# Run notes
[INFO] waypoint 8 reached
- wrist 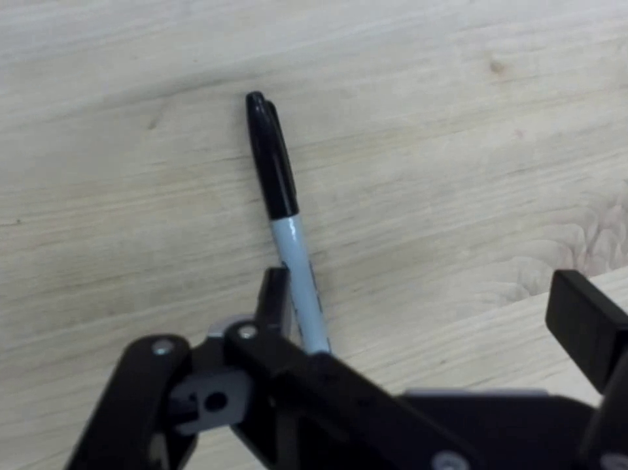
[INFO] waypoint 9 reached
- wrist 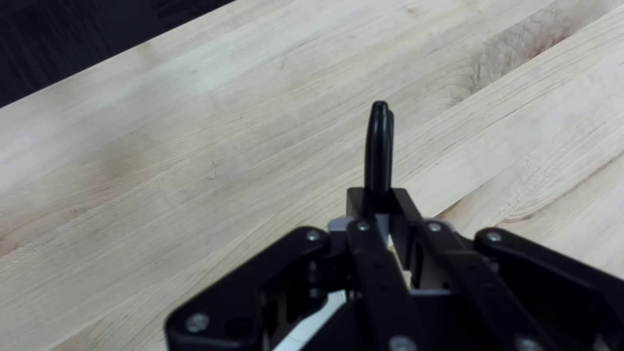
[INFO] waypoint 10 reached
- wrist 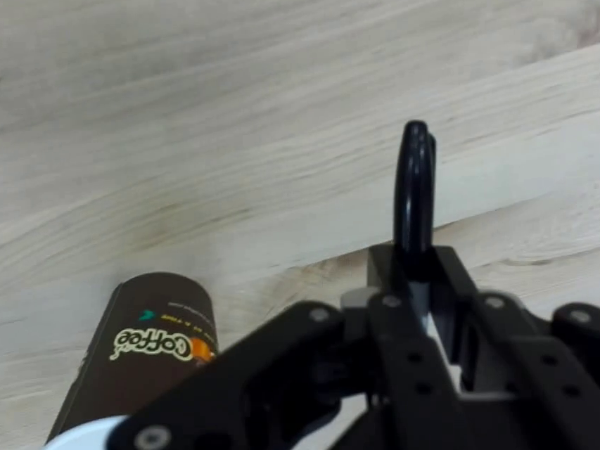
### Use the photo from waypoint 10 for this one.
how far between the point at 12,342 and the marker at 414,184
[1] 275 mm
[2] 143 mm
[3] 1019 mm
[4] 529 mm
[1] 275 mm

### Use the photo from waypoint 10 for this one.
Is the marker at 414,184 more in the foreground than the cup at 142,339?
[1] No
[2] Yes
[2] Yes

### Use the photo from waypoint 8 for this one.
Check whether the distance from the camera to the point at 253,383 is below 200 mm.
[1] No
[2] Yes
[2] Yes

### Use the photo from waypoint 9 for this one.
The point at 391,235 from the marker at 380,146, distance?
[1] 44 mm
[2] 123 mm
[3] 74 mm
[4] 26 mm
[1] 44 mm

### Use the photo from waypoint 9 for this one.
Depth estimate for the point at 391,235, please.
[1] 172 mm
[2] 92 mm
[1] 172 mm

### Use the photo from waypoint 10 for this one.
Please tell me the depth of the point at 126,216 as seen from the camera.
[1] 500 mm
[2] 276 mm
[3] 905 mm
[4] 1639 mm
[2] 276 mm

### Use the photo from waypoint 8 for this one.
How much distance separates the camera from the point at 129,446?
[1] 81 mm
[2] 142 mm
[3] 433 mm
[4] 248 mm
[1] 81 mm

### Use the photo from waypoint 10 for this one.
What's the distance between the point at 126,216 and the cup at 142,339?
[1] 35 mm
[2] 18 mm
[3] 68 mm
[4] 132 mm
[3] 68 mm

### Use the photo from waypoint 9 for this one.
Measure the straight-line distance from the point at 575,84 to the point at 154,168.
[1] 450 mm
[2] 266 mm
[1] 450 mm

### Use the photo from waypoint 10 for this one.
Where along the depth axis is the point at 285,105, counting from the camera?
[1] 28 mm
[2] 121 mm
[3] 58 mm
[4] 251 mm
[4] 251 mm

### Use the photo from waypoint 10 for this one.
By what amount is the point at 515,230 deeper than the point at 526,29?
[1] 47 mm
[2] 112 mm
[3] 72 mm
[3] 72 mm

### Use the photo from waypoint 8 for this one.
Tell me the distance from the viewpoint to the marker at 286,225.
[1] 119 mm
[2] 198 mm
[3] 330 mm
[2] 198 mm

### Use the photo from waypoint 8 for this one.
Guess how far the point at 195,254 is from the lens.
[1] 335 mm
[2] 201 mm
[2] 201 mm

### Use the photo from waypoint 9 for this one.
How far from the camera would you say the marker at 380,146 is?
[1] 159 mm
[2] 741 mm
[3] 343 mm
[1] 159 mm

